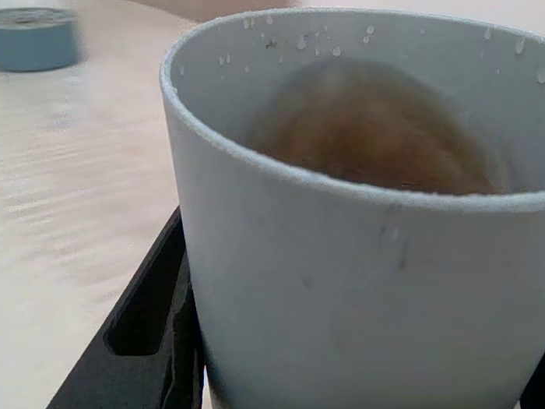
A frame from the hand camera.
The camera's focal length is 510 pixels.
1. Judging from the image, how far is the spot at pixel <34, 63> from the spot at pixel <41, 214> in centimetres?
34.8 centimetres
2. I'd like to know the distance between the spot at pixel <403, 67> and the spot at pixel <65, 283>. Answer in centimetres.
30.0 centimetres
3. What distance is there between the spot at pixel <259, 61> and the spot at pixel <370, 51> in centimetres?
2.5 centimetres
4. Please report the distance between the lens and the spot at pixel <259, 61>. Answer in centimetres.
9.8 centimetres
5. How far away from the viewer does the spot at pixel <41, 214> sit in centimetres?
41.3 centimetres
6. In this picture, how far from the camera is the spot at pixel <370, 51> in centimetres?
10.7 centimetres
